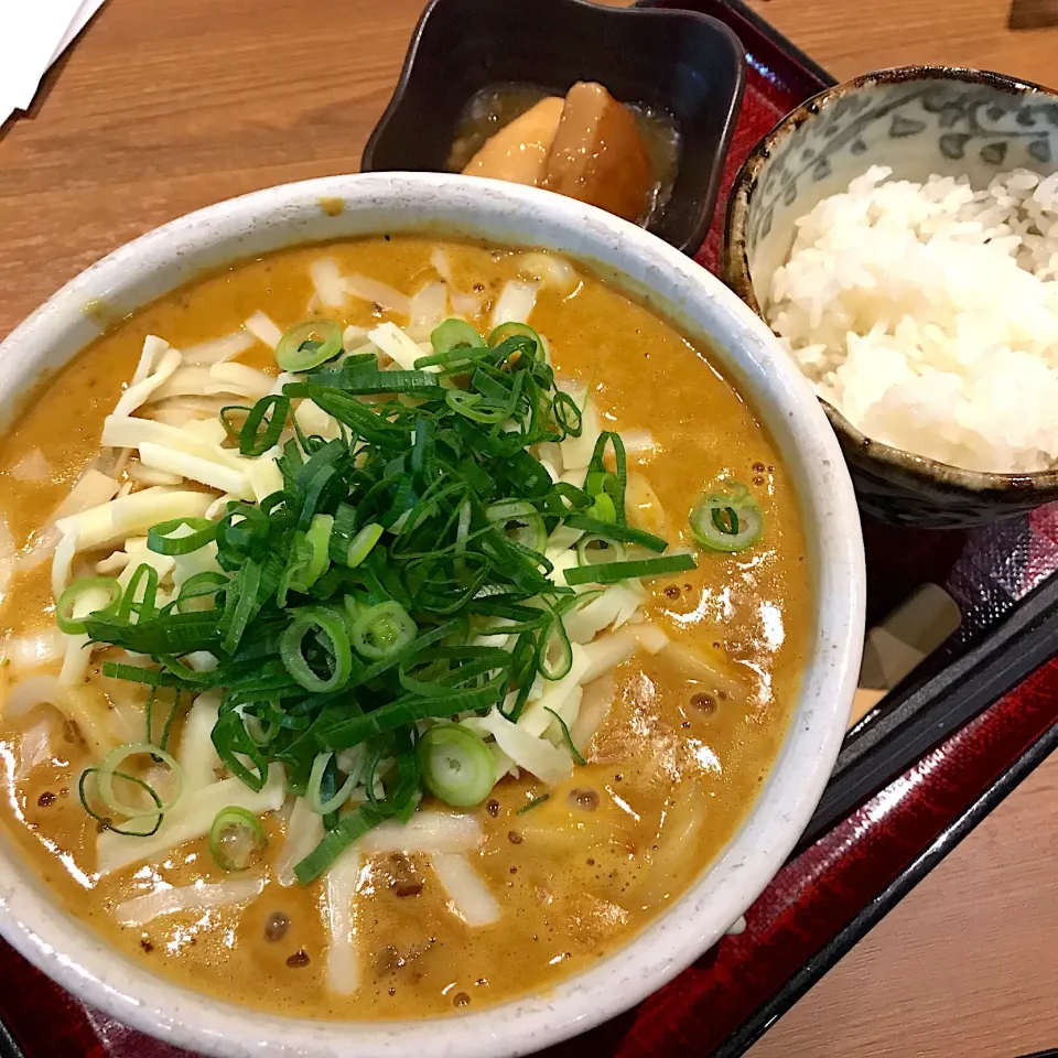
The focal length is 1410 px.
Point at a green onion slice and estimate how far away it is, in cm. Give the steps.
Location: (629, 569)
Edges: (565, 578), (693, 561)
Apparent size = sqrt((693 - 565)^2 + (578 - 561)^2) = 129 px
Physical size: about 3.1 cm
Depth = focal length * physical size / apparent size = 1410 * 3.1 / 129 = 33.9 cm
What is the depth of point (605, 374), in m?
0.372
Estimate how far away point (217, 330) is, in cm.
37.6
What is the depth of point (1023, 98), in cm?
42.9
